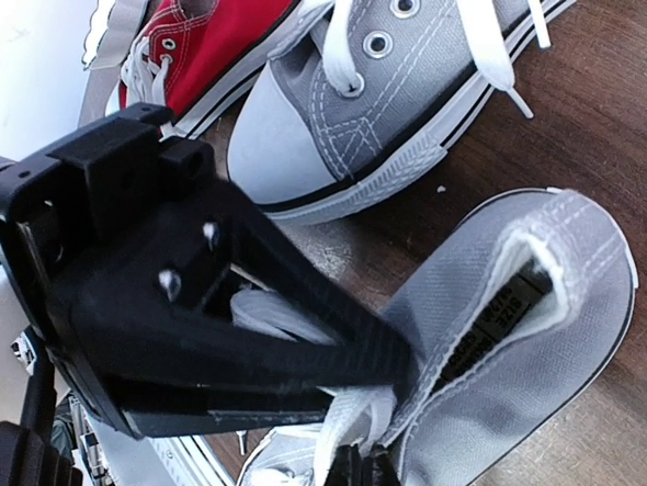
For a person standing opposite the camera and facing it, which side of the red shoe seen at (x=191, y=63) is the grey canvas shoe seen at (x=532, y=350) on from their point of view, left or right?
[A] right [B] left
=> [B] left
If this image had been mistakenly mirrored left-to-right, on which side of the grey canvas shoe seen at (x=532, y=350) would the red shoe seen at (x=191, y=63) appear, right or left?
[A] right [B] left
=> [A] right
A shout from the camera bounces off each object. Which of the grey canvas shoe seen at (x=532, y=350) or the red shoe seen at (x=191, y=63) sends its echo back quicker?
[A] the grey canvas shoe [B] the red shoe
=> [A] the grey canvas shoe
